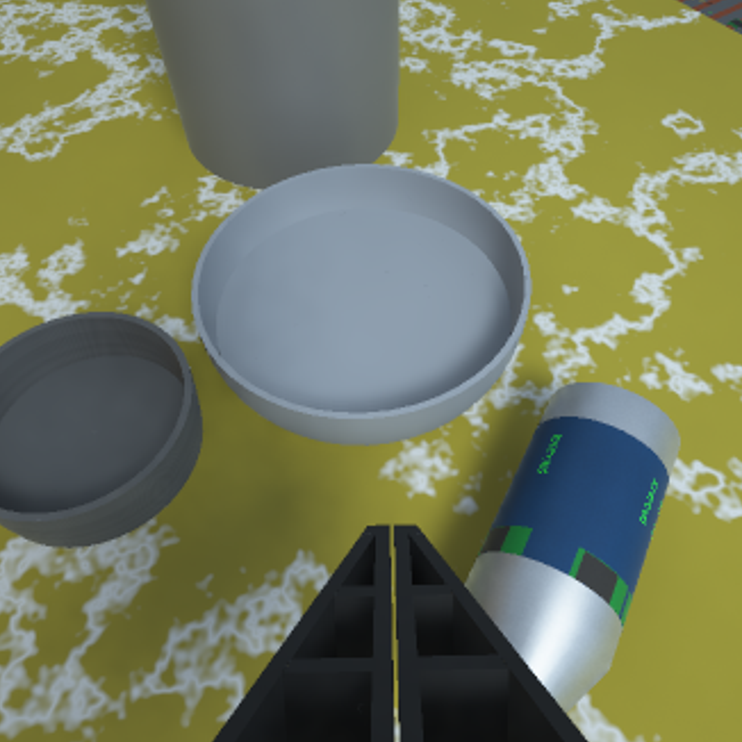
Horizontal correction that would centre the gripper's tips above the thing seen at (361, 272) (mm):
140 millimetres
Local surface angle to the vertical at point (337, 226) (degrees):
90 deg
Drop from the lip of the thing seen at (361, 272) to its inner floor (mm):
22 millimetres
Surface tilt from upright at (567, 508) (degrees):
80 deg
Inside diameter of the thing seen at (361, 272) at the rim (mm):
128 millimetres
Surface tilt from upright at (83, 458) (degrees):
90 deg
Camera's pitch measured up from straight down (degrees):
34 deg
